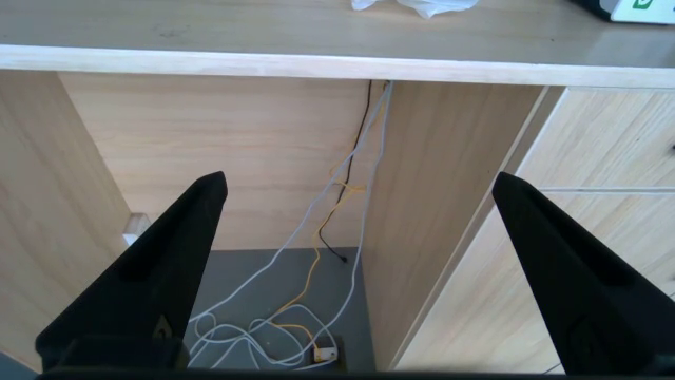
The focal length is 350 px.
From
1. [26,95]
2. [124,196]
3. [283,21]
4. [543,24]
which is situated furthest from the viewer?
[124,196]

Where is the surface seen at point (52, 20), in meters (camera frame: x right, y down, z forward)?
(-0.227, -0.146, 0.284)

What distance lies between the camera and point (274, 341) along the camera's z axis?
1.04 meters

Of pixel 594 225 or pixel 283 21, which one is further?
pixel 594 225

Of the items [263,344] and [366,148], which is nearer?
[366,148]

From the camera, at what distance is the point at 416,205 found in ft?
2.20

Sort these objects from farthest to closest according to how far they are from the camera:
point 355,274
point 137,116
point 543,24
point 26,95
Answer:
1. point 355,274
2. point 137,116
3. point 26,95
4. point 543,24

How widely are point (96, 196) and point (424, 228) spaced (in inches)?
30.66

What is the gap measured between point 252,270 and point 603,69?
1.05 m

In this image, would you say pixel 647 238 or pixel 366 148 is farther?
pixel 366 148

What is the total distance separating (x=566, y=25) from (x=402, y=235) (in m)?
0.49

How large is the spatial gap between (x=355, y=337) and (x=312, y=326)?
135mm

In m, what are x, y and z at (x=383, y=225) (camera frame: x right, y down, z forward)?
(0.129, 0.066, 0.899)

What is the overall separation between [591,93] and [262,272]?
3.342 feet

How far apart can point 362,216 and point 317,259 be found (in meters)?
0.22

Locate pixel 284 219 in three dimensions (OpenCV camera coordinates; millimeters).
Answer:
(-154, 61, 1110)

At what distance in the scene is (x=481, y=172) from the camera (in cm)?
44.1

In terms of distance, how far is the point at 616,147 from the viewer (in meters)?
0.38

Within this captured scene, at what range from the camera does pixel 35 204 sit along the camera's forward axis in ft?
2.20

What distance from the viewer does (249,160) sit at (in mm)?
924

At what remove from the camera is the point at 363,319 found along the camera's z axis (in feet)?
3.59

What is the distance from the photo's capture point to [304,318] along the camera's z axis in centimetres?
107.8

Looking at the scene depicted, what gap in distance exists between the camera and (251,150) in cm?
89.9
